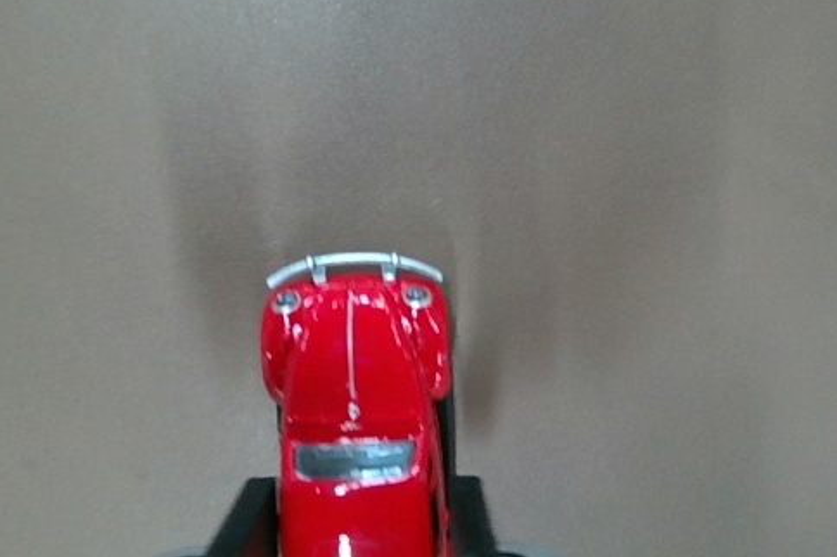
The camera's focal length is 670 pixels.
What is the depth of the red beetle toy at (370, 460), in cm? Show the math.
Real size ≈ 3.7 cm
Opposite edges: (280, 463), (445, 458)
Size in the image = sqrt((445 - 280)^2 + (463 - 458)^2) = 165 px
Distance = focal length * real size / size in the image = 670 * 3.7 / 165 = 15.0 cm
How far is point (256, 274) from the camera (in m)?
0.17
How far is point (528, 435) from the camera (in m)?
0.18
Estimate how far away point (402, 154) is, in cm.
16.9
